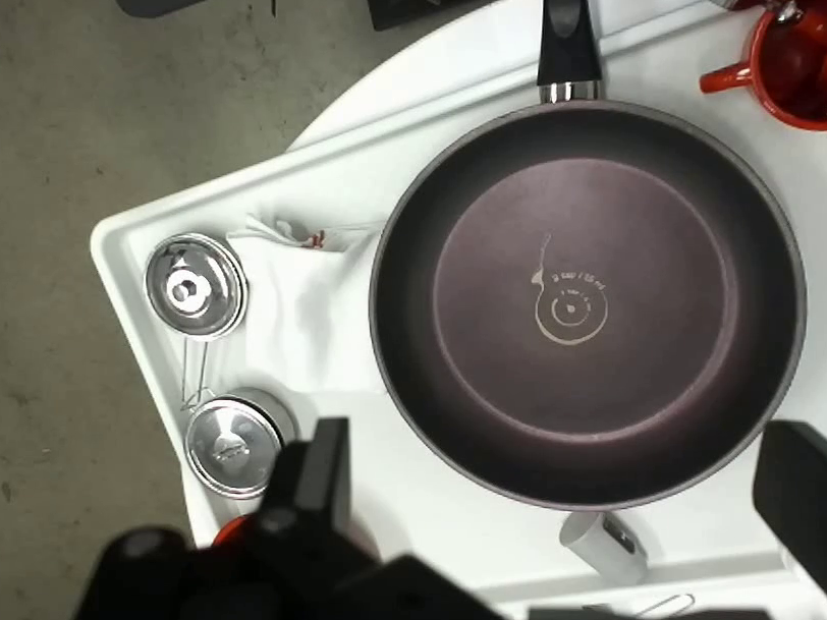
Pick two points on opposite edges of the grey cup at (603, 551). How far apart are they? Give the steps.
Physical span ≈ 4.8 cm
Endpoints: (591, 567), (625, 525)
Span in pixels = √((625 - 591)² + (567 - 525)²) = 54 px
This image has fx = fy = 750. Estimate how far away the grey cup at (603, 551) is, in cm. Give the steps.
Depth = focal length · physical span / span in pixels = 750 · 4.8 / 54 = 66.7 cm
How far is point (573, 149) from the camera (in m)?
0.550
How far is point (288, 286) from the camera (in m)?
0.645
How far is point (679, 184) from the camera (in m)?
0.541
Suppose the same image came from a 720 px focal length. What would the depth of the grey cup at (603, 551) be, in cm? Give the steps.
Depth = focal length · physical span / span in pixels = 720 · 4.8 / 54 = 64.0 cm
